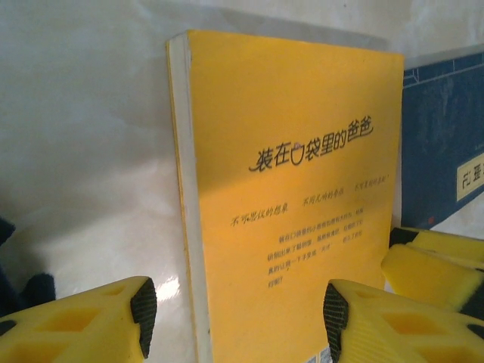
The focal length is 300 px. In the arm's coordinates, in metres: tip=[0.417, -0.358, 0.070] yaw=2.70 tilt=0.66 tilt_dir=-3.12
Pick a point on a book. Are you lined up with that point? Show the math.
Book: at (295, 182)
Where the gripper would land if lowered straight down: (182, 248)
Gap right in the image ≈ 0.053 m
Gap up in the image ≈ 0.026 m
Image right, in the arm's axes = (cos(yaw), sin(yaw)) = (cos(2.70), sin(2.70)) = (-0.904, 0.427)
Image up, in the arm's axes = (-sin(yaw), cos(yaw)) = (-0.427, -0.904)
Move = gap right * image right + gap up * image up = 0.053 * (-0.904, 0.427) + 0.026 * (-0.427, -0.904) = (-0.059, -0.001) m
Target = tip + move = (0.417, -0.358) + (-0.059, -0.001) = (0.358, -0.359) m
Length of the move = sqrt((-0.059)^2 + (-0.001)^2) = 0.059 m
Lined up (within 0.02 m)? 0.059 >= 0.02, so no
